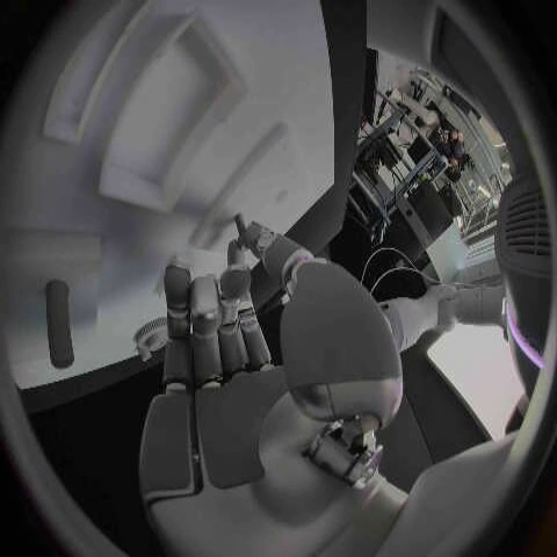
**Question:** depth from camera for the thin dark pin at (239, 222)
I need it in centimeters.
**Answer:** 13.4

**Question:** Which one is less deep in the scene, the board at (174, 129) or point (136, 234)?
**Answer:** board at (174, 129)

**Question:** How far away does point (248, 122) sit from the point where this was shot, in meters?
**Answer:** 0.080

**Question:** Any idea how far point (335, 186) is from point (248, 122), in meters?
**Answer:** 0.222

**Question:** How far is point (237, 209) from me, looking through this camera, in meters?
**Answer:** 0.132

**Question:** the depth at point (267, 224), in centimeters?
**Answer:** 19.3

